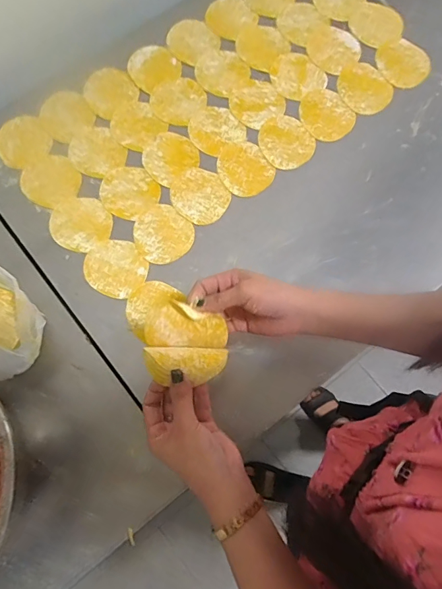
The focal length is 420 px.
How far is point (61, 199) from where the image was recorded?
0.611 meters

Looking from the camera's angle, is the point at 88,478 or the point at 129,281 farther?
the point at 129,281

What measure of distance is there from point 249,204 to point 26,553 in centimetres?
52.5

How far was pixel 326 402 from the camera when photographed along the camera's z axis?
1.219 m

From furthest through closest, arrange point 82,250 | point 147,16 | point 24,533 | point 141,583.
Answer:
point 141,583 → point 147,16 → point 82,250 → point 24,533

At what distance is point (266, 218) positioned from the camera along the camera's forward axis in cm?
59.7

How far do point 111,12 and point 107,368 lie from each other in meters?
0.563

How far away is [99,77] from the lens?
0.658m

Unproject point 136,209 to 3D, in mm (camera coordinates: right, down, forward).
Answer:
(-118, -118, 607)

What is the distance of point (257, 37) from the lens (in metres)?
0.683

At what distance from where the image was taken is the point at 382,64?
65.4 cm

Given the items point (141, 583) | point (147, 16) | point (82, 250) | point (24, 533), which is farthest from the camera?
point (141, 583)

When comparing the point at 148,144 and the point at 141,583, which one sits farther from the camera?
the point at 141,583

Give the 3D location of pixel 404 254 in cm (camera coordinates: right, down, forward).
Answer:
(25.6, -5.5, 57.3)

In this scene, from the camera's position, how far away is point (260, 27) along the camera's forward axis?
689 millimetres

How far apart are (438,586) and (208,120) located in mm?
623

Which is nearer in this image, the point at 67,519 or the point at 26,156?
the point at 67,519

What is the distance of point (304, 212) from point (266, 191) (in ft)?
0.202

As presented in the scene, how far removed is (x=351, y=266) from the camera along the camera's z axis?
1.852ft

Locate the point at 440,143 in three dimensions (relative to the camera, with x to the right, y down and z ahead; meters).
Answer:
(0.326, -0.223, 0.622)

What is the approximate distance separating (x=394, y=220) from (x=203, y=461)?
1.408 ft

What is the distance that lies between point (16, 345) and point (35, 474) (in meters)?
0.161

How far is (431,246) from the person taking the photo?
0.579 meters
